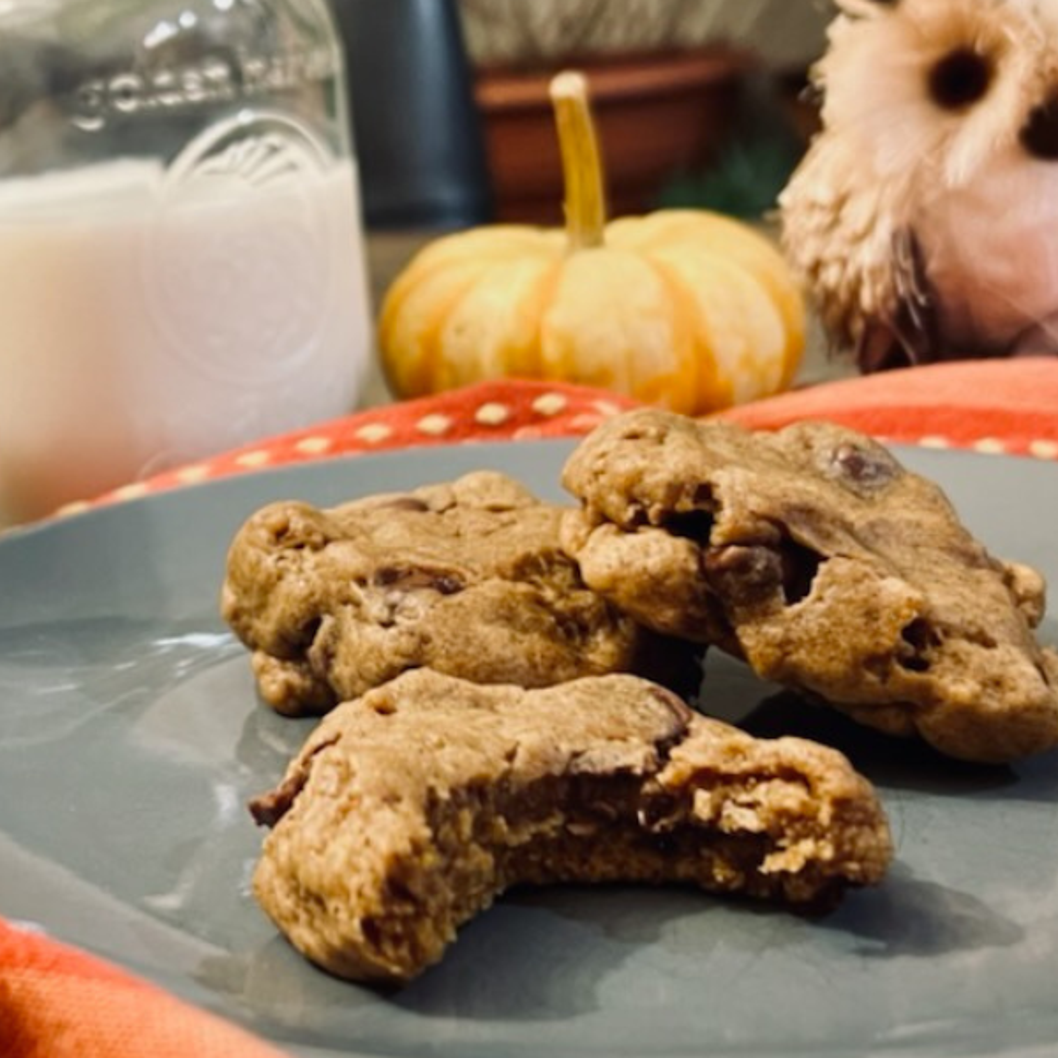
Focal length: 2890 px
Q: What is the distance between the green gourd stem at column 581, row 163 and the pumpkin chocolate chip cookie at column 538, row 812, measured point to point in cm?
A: 23.9
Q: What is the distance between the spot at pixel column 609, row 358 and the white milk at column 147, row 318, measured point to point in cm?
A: 8.4
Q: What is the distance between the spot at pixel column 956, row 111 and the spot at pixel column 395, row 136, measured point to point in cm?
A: 24.7
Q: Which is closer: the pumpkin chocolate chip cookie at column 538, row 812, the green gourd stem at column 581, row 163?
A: pumpkin chocolate chip cookie
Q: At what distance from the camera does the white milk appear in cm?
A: 48.1
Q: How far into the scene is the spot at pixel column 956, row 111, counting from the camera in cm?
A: 49.4
